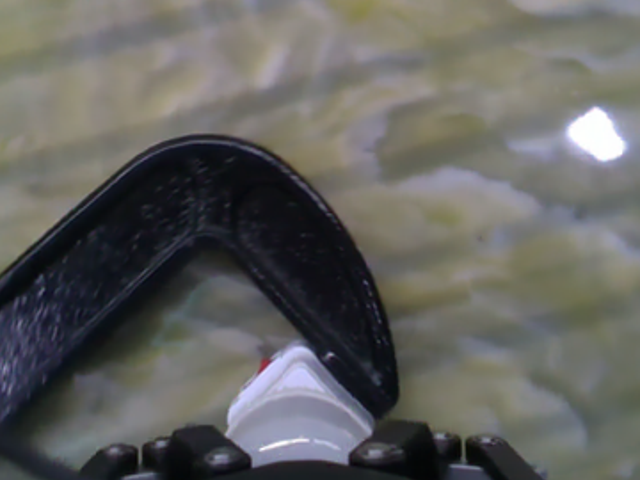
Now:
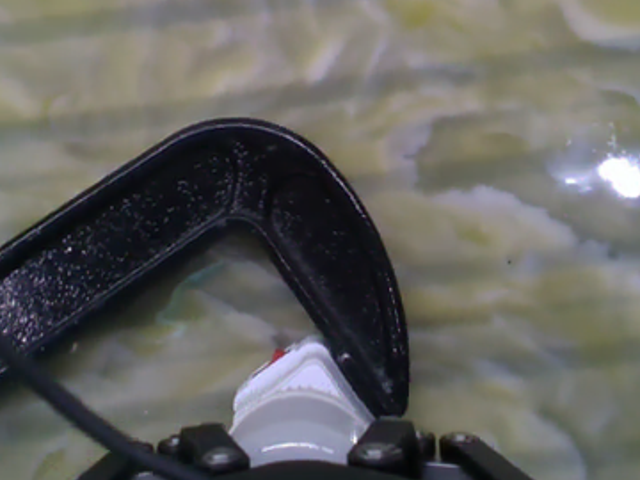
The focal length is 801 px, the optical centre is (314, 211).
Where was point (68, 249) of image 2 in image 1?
[41, 291]
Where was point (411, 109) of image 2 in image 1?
[364, 102]
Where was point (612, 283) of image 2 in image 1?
[586, 246]
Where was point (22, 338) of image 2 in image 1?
[7, 388]
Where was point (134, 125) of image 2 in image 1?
[91, 156]
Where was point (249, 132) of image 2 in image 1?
[206, 148]
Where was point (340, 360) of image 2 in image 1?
[325, 359]
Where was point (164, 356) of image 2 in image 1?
[154, 382]
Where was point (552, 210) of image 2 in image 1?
[515, 182]
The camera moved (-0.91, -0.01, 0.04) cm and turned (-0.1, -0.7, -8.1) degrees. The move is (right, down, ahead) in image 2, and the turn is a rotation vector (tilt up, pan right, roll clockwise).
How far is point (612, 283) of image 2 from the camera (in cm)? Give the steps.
Same point in image 1: (586, 246)
Lens distortion: small
Without the rotation = (586, 246) rotated by (0.1, 0.7, 8.1) degrees = (589, 284)
Shift in x = 589 − 612 = -23 px
Pixels from centre = 589 − 314 = 275 px
Depth = (focal length × move right − pixels from centre × move ahead) / shift = (801 × (-0.91) − 275 × 0.04) / (-23) = (-728.91 − 11) / (-23) = -739.91 / (-23) = 32.2 cm
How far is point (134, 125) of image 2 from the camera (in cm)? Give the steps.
Same point in image 1: (91, 156)
Lens distortion: small
Without the rotation = (91, 156) rotated by (0.1, 0.7, 8.1) degrees = (111, 125)
Shift in x = 111 − 134 = -23 px
Pixels from centre = 111 − 314 = -203 px
Depth = (focal length × move right − pixels from centre × move ahead) / shift = (801 × (-0.91) − (-203) × 0.04) / (-23) = (-728.91 − (-8.12)) / (-23) = -720.79 / (-23) = 31.3 cm
